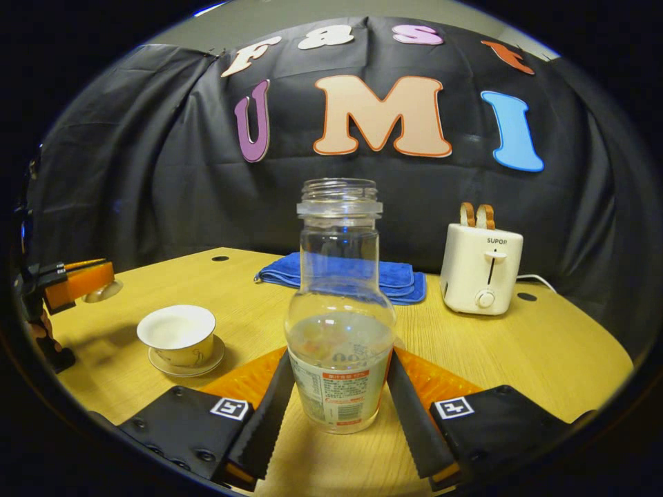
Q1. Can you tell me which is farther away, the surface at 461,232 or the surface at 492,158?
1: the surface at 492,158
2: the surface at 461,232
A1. 1: the surface at 492,158

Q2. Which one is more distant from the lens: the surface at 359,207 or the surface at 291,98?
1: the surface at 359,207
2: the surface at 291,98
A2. 2: the surface at 291,98

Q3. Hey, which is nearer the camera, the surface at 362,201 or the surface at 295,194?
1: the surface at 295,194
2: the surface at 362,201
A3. 2: the surface at 362,201

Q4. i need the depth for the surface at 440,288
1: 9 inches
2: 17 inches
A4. 2: 17 inches

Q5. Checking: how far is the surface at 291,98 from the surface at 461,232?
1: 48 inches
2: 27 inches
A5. 2: 27 inches

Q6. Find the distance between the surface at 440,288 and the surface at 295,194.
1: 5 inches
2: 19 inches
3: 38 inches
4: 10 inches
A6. 2: 19 inches

